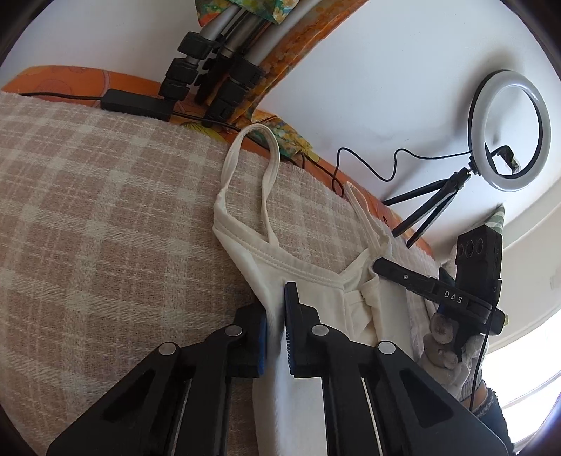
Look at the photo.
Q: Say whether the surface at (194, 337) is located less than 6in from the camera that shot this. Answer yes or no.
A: Yes
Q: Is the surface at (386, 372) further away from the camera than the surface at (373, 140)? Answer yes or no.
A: No
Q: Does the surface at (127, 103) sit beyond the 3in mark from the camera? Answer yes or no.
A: Yes
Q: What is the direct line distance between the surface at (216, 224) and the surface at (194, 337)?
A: 2.6in
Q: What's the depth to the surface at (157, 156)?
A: 4.9in
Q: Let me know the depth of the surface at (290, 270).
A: 5.2in
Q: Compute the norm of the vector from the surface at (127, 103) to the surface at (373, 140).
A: 12.4in
